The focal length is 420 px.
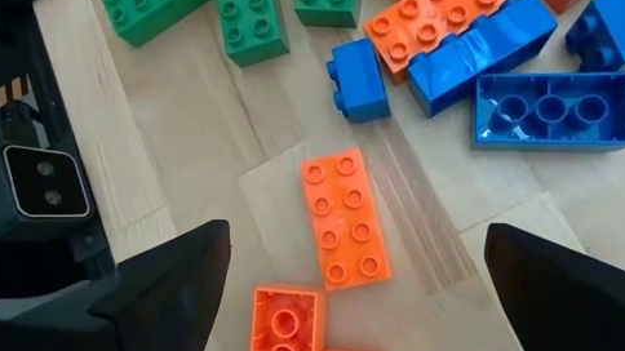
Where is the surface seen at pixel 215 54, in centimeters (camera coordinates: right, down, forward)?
(-5.8, -7.2, 25.1)

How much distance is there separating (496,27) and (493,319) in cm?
13.3

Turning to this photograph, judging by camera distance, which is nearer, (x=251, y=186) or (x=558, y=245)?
(x=558, y=245)

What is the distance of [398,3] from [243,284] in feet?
0.546

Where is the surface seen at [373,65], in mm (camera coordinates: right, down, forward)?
(28, -51, 192)

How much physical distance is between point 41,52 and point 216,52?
13.4cm

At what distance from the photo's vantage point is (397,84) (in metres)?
0.216

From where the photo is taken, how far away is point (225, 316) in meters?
0.230

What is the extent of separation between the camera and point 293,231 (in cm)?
22.5

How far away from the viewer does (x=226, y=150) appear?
24.2 cm

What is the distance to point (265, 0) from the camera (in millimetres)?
221

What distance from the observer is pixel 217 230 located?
0.322 feet

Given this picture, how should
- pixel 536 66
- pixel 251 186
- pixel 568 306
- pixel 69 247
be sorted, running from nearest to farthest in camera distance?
pixel 568 306, pixel 536 66, pixel 251 186, pixel 69 247

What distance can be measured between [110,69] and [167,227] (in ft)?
0.365

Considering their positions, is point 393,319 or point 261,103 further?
point 261,103

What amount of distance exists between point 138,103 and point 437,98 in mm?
180

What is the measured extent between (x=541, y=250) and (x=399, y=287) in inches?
5.01

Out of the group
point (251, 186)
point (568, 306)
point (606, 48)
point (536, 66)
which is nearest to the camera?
point (568, 306)

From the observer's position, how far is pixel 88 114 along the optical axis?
0.889ft

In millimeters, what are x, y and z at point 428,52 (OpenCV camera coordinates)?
(55, -59, 198)

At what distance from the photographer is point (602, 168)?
0.623 feet

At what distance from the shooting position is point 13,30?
29.8cm
